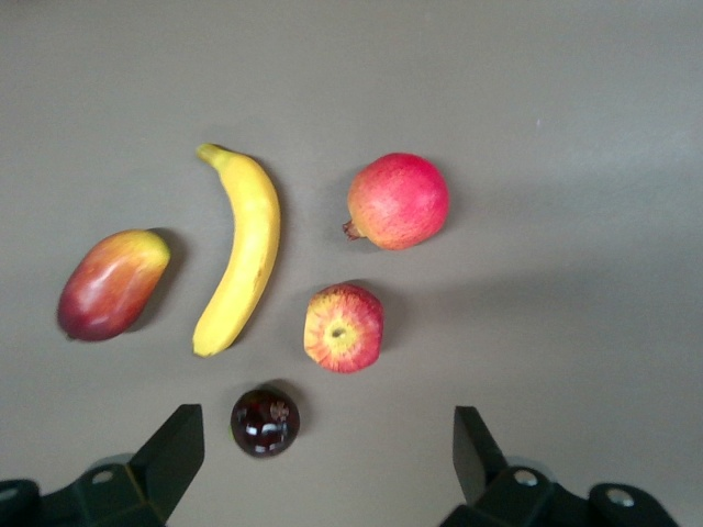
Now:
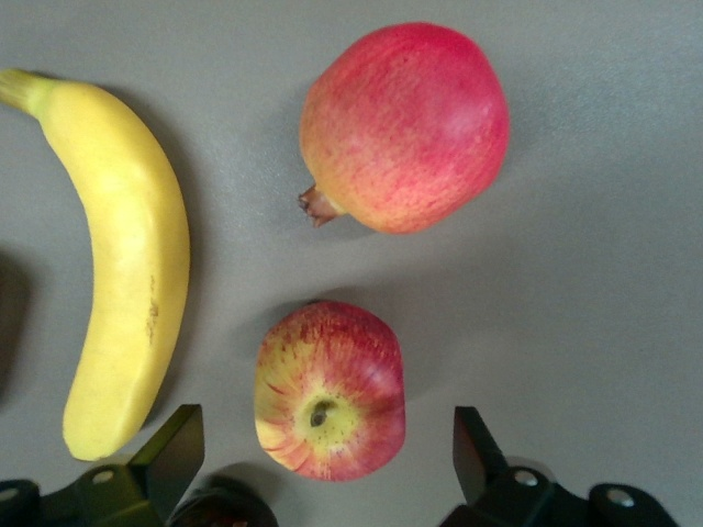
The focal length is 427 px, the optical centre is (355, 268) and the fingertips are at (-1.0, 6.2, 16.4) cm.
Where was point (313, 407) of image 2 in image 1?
[334, 329]
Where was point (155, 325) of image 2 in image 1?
[258, 281]
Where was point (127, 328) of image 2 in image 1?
[244, 280]
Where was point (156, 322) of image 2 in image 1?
[258, 279]
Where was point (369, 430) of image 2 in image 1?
[361, 344]
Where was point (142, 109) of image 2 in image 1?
[267, 169]
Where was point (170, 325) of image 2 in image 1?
[263, 284]
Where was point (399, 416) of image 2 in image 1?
[376, 339]
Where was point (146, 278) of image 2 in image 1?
[259, 255]
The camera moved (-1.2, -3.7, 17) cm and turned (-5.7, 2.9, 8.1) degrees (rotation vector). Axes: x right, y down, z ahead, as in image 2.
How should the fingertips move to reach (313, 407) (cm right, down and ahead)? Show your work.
In image 1: (334, 329)
Lens distortion: small
Corrected for the turn = (334, 329) rotated by (5.7, -2.9, -8.1) degrees = (318, 290)
Parallax in y = 290 - 407 = -117 px
Pixels from centre = 290 - 268 = 22 px
Depth = (focal length * move down - pixels from centre * move ahead) / parallax = (427 * (-3.7) - 22 * 17) / (-117) = (-1579.9 - 374) / (-117) = -1953.9 / (-117) = 16.7 cm
Right of the camera = (x - centre x) * depth / focal length = (313 - 355) * 16.7 / 427 = -1.6 cm
Down from the camera = (y - centre y) * depth / focal length = (407 - 268) * 16.7 / 427 = 5.4 cm
From the fingertips = (right, down, depth) - fingertips = (-1.6, 5.4, 16.7) - (-1.0, 6.2, 16.4) = (-0.6, -0.8, 0.3) cm
Between the fingers? yes
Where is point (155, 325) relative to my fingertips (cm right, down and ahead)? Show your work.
In image 1: (258, 281)
Lens distortion: small
Corrected for the turn = (258, 281) rotated by (5.7, -2.9, -8.1) degrees = (235, 254)
Parallax in x = 235 - 155 = 80 px
Pixels from centre = 235 - 355 = -120 px
Depth = (focal length * move right - pixels from centre * move ahead) / parallax = (427 * (-1.2) - (-120) * 17) / 80 = (-512.4 - (-2040)) / 80 = 1527.6 / 80 = 19.1 cm
Right of the camera = (x - centre x) * depth / focal length = (155 - 355) * 19.1 / 427 = -8.9 cm
Down from the camera = (y - centre y) * depth / focal length = (325 - 268) * 19.1 / 427 = 2.5 cm
From the fingertips = (right, down, depth) - fingertips = (-8.9, 2.5, 19.1) - (-1.0, 6.2, 16.4) = (-7.9, -3.7, 2.7) cm
Between the fingers? no
